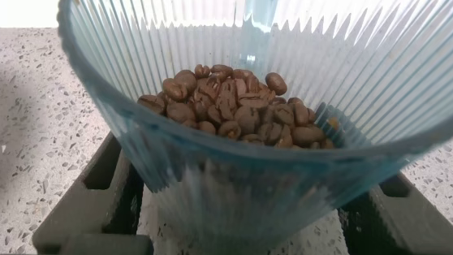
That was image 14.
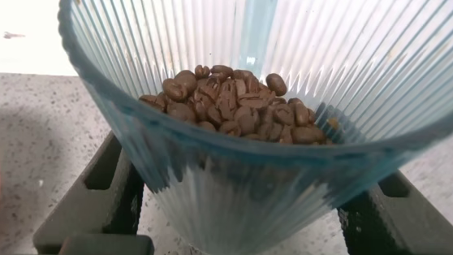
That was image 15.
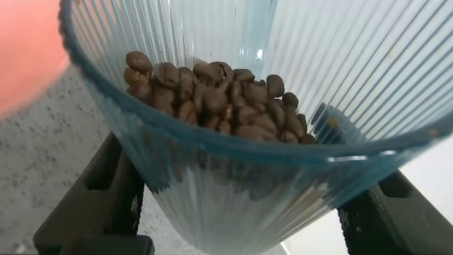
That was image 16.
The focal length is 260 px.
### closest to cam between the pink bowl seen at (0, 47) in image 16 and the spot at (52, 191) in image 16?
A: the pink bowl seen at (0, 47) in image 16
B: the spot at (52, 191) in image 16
A: the pink bowl seen at (0, 47) in image 16

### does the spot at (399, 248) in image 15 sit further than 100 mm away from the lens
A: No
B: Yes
A: No

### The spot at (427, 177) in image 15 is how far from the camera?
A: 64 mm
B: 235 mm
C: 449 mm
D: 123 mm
B: 235 mm

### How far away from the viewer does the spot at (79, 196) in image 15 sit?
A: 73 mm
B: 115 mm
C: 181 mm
A: 73 mm

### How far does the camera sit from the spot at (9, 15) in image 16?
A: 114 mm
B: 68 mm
A: 114 mm

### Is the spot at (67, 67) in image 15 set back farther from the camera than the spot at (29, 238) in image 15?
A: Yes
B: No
A: Yes

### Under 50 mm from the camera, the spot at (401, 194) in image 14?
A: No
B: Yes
A: No

